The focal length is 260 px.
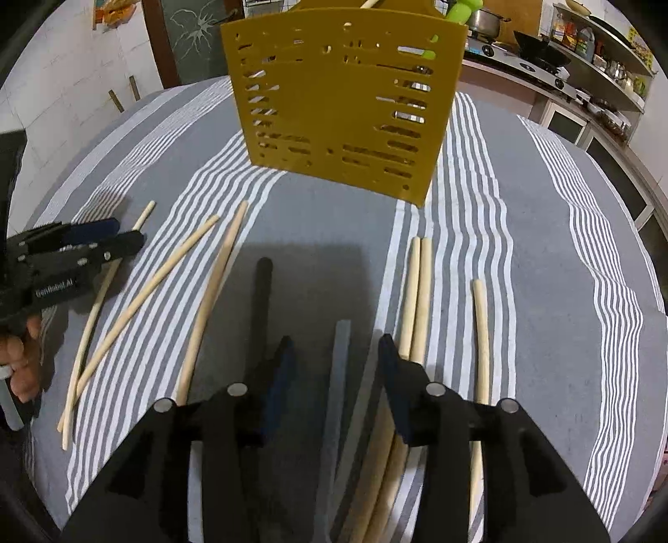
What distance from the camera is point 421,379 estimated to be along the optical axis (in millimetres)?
84

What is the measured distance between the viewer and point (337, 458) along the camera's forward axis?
0.096 metres

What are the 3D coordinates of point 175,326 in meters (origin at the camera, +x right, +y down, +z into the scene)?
(-0.093, 0.031, 0.129)

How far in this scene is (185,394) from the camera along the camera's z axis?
108mm

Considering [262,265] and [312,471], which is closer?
[312,471]

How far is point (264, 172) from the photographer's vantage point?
0.634 feet

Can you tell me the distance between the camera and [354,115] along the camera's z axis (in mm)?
138

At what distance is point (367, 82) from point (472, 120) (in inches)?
9.02

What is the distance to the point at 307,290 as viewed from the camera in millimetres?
140

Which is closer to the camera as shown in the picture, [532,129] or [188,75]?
[532,129]

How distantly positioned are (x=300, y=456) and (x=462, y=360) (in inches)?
3.67

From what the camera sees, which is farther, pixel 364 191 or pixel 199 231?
pixel 364 191

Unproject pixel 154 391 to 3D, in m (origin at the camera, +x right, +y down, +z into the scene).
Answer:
(-0.102, 0.066, 0.108)

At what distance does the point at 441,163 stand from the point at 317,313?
16.9 cm

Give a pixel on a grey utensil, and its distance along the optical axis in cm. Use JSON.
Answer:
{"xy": [336, 375], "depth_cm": 11.7}

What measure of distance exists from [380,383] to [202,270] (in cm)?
12.3

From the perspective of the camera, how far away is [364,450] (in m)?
0.098

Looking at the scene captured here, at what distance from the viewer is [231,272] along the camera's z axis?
14.7 centimetres
